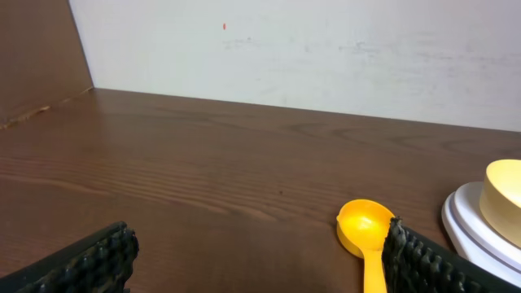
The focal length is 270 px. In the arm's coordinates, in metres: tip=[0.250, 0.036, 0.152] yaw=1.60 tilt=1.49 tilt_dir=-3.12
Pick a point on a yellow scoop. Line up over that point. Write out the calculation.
Yellow scoop: pixel (364, 216)
Going straight down, the gripper lands: below the picture
Offset right in the picture ~ 0.133 m
Offset up in the picture ~ 0.171 m
Picture right, in the arm's axes = (cos(yaw), sin(yaw)) = (cos(1.60), sin(1.60)) = (-0.029, 1.000)
Picture up, in the arm's axes = (-sin(yaw), cos(yaw)) = (-1.000, -0.029)
Move = offset right * picture right + offset up * picture up = 0.133 * (-0.029, 1.000) + 0.171 * (-1.000, -0.029) = (-0.175, 0.128) m
Target = tip + move = (0.250, 0.036) + (-0.175, 0.128) = (0.075, 0.164) m
Length of the move = sqrt((-0.175)**2 + 0.128**2) = 0.217 m
Lined up before the move (within 0.02 m)? 0.217 >= 0.02, so no
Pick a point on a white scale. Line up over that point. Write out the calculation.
White scale: pixel (482, 245)
Going straight down, the gripper lands: below the picture
Offset right in the picture ~ 0.230 m
Offset up in the picture ~ 0.113 m
Picture right, in the arm's axes = (cos(yaw), sin(yaw)) = (cos(1.60), sin(1.60)) = (-0.029, 1.000)
Picture up, in the arm's axes = (-sin(yaw), cos(yaw)) = (-1.000, -0.029)
Move = offset right * picture right + offset up * picture up = 0.230 * (-0.029, 1.000) + 0.113 * (-1.000, -0.029) = (-0.120, 0.227) m
Target = tip + move = (0.250, 0.036) + (-0.120, 0.227) = (0.130, 0.263) m
Length of the move = sqrt((-0.120)**2 + 0.227**2) = 0.257 m
Lined up before the move (within 0.02 m)? 0.257 >= 0.02, so no
